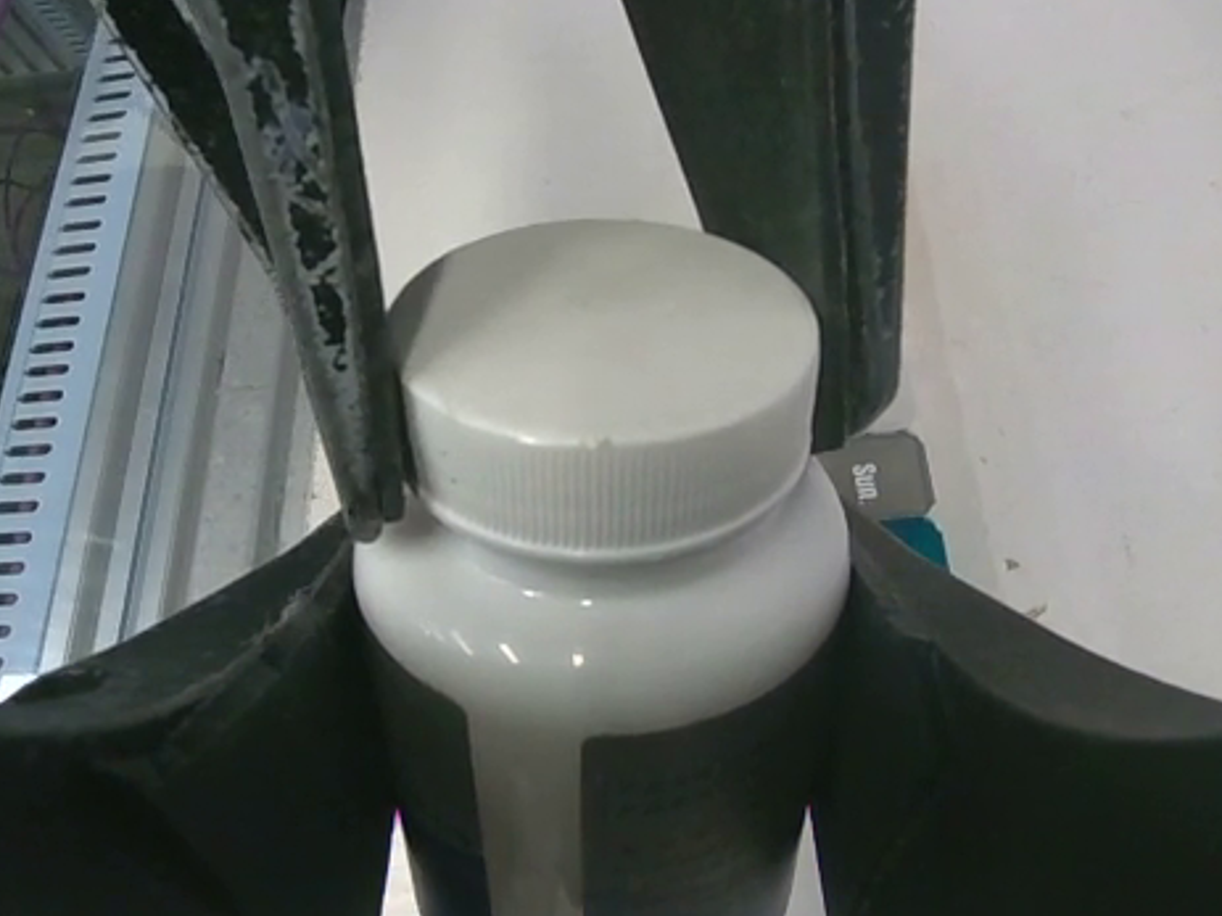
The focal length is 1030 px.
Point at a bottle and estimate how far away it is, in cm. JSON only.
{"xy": [603, 592], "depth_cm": 8.6}
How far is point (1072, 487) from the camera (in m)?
0.33
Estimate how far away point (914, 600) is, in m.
0.09
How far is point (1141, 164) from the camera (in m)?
0.38
